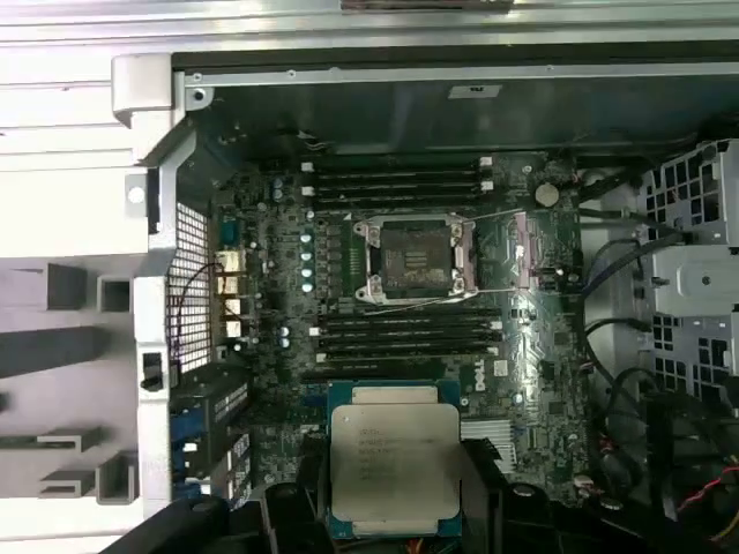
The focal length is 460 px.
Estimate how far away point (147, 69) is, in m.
0.240
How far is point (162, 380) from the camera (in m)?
0.235
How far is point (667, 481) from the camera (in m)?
0.322
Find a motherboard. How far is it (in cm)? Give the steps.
Pixel: (411, 268)
Opposite edges: (221, 336), (570, 326)
Span in the image = sqrt((570 - 221)^2 + (336 - 326)^2) = 349 px
Physical span: about 29.4 cm
Depth = focal length * physical span / span in the image = 460 * 29.4 / 349 = 38.8 cm
